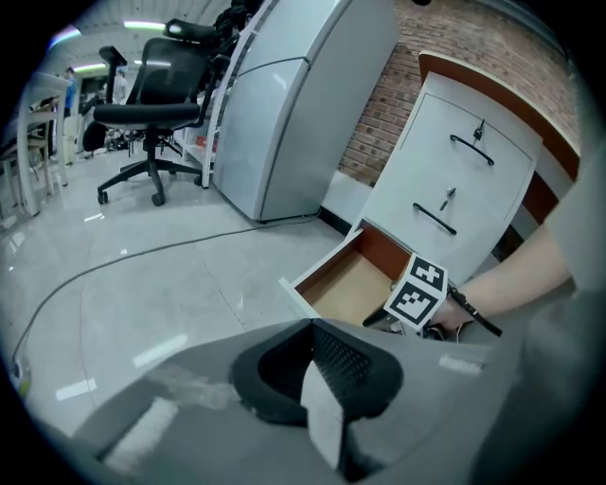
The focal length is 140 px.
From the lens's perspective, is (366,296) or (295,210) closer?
(366,296)

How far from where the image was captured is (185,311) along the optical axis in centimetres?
26.2

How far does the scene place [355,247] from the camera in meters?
0.462

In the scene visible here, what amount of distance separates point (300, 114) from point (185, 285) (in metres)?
0.687

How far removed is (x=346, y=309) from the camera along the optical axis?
14.97 inches

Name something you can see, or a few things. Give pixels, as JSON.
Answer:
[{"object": "office chair", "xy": [151, 114]}]

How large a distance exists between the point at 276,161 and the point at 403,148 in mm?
435

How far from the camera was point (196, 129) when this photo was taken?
994 millimetres

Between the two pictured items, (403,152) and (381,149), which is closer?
(403,152)

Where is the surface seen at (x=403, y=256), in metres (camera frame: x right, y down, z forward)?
(0.272, 0.031, 0.352)

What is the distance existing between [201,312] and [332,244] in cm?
65.9

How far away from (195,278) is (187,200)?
529mm

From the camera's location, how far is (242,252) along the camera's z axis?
49.3 cm

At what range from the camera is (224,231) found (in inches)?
21.27

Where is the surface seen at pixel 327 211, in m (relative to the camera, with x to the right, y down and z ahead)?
(0.146, -0.229, 0.961)

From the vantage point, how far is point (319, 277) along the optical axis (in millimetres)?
385

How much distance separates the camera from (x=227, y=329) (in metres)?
0.280

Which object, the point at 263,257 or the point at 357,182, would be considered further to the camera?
the point at 357,182
